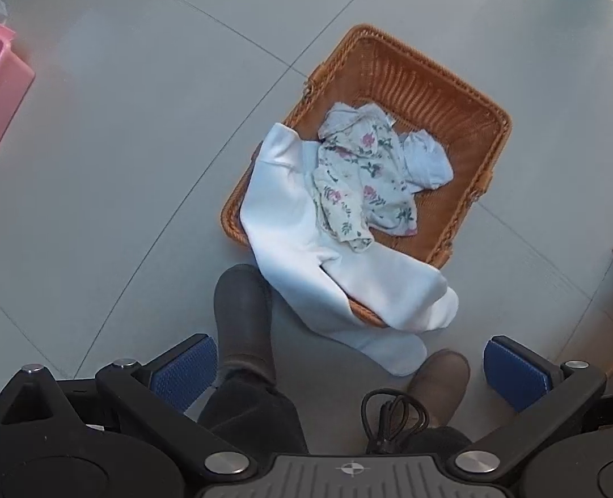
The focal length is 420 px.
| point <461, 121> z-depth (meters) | 0.65 |
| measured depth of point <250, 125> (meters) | 0.78 |
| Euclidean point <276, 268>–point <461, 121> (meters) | 0.39 |
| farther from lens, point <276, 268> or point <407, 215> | point <407, 215> |
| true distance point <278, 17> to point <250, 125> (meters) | 0.25 |
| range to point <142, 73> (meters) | 0.79 |
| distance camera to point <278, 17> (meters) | 0.79 |
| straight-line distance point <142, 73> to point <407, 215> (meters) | 0.62 |
